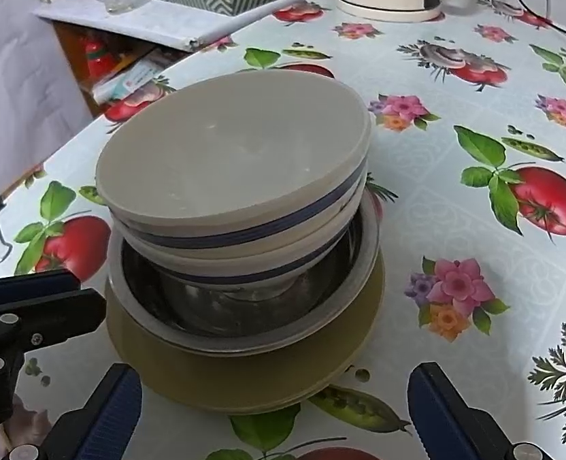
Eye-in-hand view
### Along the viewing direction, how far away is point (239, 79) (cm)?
From the viewpoint of this photo, point (239, 79) is 19.6cm away.

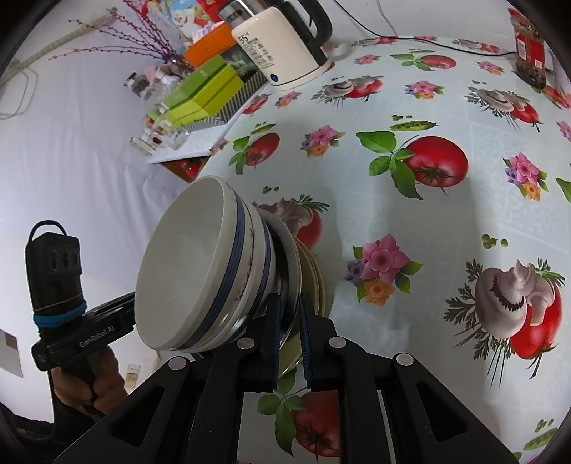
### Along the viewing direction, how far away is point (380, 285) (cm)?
From the viewpoint of this photo, point (380, 285) is 15.5cm away.

